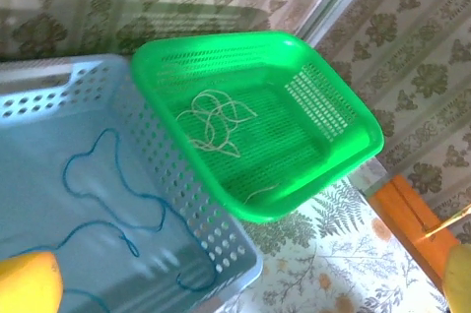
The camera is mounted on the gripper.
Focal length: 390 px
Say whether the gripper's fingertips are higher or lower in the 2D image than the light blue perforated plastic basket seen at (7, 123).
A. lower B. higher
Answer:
A
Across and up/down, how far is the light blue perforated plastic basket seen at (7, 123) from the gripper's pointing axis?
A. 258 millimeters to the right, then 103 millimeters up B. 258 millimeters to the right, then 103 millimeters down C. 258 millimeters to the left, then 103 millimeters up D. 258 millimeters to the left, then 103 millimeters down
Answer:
D
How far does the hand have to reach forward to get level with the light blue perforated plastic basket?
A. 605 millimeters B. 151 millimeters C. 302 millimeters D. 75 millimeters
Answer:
C
